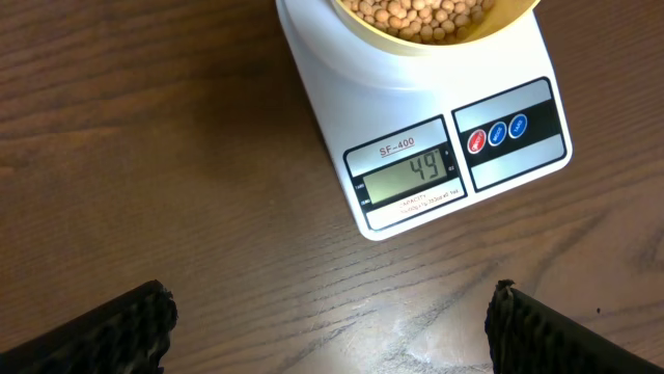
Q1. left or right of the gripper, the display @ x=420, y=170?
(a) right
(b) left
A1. (a) right

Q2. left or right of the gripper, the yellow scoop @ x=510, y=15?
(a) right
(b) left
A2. (a) right

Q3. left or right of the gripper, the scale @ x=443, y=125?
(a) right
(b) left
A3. (a) right

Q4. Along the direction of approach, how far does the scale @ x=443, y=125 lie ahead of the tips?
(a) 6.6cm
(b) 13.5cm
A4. (b) 13.5cm

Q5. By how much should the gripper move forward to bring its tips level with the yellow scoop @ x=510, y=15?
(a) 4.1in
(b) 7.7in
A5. (a) 4.1in

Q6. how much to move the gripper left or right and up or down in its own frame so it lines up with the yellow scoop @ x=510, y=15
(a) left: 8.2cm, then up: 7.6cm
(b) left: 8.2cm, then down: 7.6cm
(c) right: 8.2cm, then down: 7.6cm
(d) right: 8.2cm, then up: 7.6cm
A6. (d) right: 8.2cm, then up: 7.6cm

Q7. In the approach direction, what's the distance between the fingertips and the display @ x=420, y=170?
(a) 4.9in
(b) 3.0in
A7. (a) 4.9in

